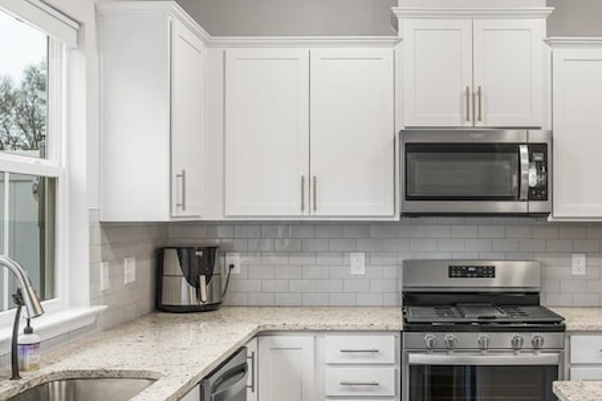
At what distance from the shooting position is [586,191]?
3647mm

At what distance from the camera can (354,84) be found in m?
3.66

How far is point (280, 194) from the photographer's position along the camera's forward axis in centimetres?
365

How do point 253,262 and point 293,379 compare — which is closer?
point 293,379

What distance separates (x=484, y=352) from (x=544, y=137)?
1.08m

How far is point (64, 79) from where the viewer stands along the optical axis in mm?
2945

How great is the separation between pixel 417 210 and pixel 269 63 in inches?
40.9

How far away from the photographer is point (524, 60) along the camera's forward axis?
3615 mm

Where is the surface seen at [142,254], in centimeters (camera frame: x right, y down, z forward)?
(-79, 27, 360)

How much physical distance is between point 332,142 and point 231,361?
1352mm

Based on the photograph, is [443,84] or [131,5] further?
[443,84]

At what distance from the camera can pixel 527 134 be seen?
11.6 feet

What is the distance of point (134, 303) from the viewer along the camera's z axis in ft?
11.4

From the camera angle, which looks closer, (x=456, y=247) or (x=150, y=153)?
(x=150, y=153)

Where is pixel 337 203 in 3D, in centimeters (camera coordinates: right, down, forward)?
(18, 2, 365)

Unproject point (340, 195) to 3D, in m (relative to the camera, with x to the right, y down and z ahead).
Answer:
(0.20, -0.02, 3.65)

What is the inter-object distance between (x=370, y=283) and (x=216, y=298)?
0.85m

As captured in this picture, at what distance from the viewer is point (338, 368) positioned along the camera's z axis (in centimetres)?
333

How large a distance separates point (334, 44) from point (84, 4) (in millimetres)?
1271

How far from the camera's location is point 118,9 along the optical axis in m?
3.07

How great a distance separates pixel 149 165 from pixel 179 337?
0.76m
